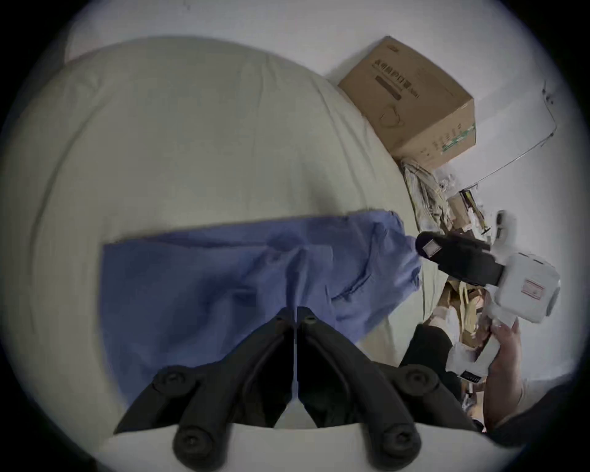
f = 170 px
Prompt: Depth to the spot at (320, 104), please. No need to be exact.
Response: approx. 16 inches

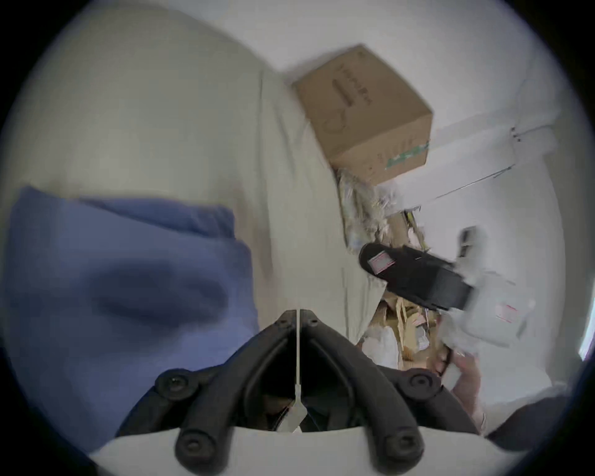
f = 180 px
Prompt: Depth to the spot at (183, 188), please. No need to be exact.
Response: approx. 6 inches

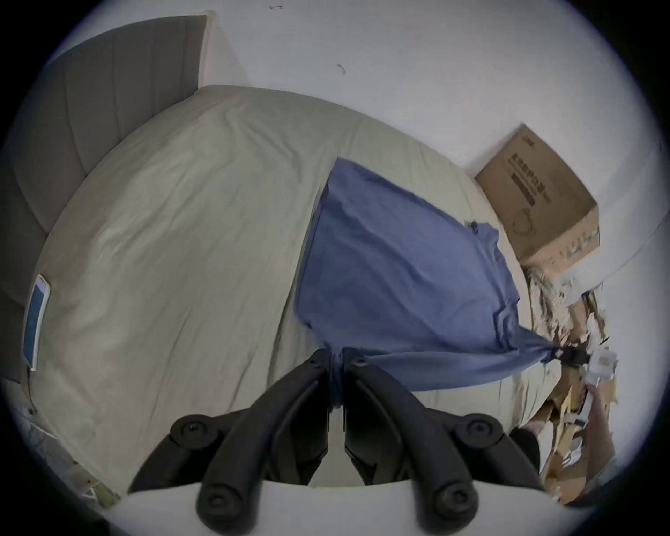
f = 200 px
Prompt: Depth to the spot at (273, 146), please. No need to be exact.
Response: approx. 14 inches

